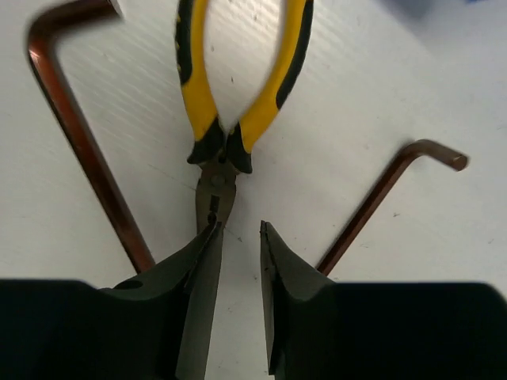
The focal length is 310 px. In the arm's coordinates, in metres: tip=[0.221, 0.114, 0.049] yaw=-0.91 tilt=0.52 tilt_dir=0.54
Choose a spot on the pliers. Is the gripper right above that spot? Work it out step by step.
Pliers: pixel (223, 156)
Going straight down, the gripper lands at: (238, 202)
Error right in the image ≈ -0.009 m
Error up in the image ≈ 0.030 m
Image right, in the arm's axes = (cos(yaw), sin(yaw)) = (cos(-0.91), sin(-0.91)) = (0.614, -0.790)
Image up, in the arm's axes = (-sin(yaw), cos(yaw)) = (0.790, 0.614)
Move = error right × image right + error up × image up = -0.009 × (0.614, -0.790) + 0.030 × (0.790, 0.614) = (0.018, 0.026) m
Target = tip + move = (0.221, 0.114) + (0.018, 0.026) = (0.239, 0.140) m
Length of the move = √(0.018² + 0.026²) = 0.032 m
Lined up (within 0.02 m)? 0.032 ≥ 0.02, so no
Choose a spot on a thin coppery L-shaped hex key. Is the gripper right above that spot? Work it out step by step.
Thin coppery L-shaped hex key: pixel (449, 157)
Going straight down, the gripper lands at: (238, 202)
Error right in the image ≈ 0.095 m
Error up in the image ≈ 0.035 m
Image right, in the arm's axes = (cos(yaw), sin(yaw)) = (cos(-0.91), sin(-0.91)) = (0.614, -0.790)
Image up, in the arm's axes = (-sin(yaw), cos(yaw)) = (0.790, 0.614)
Move = error right × image right + error up × image up = 0.095 × (0.614, -0.790) + 0.035 × (0.790, 0.614) = (0.086, -0.054) m
Target = tip + move = (0.221, 0.114) + (0.086, -0.054) = (0.307, 0.060) m
Length of the move = √(0.086² + (-0.054)²) = 0.102 m
Lined up (within 0.02 m)? 0.102 ≥ 0.02, so no
